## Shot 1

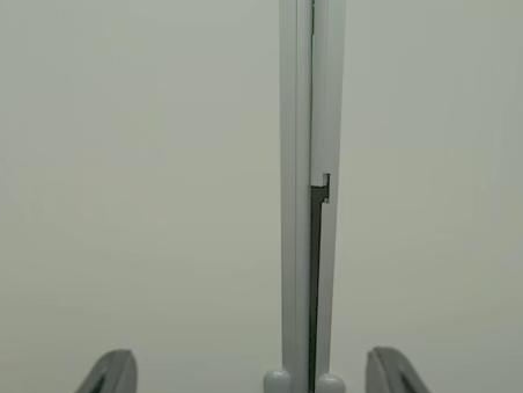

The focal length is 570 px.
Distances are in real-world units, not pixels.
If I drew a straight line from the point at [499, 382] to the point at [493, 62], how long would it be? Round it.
36 cm

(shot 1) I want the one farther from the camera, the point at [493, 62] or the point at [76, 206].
The point at [76, 206]

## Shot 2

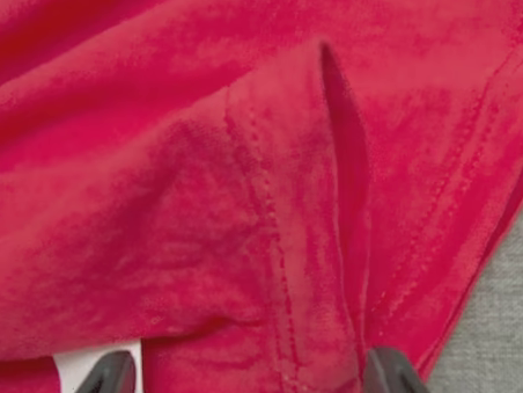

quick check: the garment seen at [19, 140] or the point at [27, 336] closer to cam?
The point at [27, 336]

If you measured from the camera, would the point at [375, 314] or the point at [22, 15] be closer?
The point at [375, 314]

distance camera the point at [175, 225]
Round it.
12 cm

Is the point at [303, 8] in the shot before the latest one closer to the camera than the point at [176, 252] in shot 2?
Nope

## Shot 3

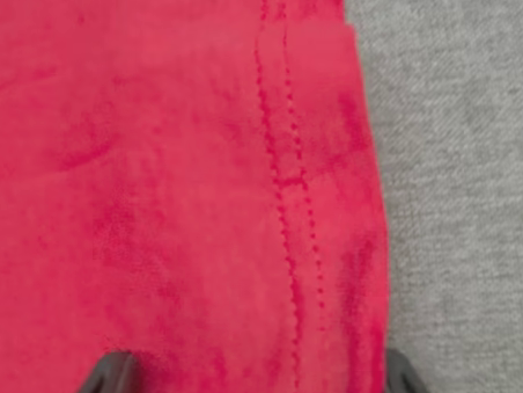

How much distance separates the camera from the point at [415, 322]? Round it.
9 cm

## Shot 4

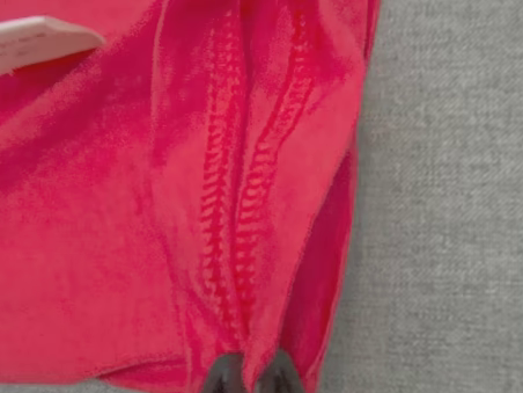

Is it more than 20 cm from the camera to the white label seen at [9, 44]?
Nope

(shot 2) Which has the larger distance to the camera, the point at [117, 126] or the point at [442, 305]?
The point at [117, 126]

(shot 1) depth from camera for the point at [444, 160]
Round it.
64 cm

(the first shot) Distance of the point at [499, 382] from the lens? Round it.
66 cm

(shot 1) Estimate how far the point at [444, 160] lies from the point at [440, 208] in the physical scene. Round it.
5 cm

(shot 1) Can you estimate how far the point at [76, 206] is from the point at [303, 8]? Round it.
36 cm

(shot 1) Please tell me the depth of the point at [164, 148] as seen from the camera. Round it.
71 cm

